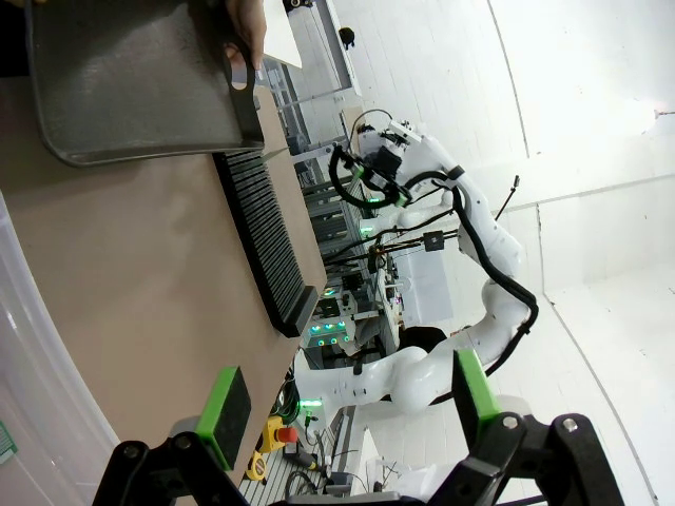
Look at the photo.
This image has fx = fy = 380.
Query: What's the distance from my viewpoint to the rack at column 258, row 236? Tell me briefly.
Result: Depth: 716 millimeters.
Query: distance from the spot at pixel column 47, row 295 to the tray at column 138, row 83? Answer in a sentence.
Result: The distance is about 245 millimeters.
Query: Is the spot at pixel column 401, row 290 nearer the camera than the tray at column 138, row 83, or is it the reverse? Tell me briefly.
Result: The tray at column 138, row 83.
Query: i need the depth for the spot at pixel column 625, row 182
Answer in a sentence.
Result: It's about 3799 millimeters away.
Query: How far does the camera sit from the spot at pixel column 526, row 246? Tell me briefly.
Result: Approximately 4415 millimeters.
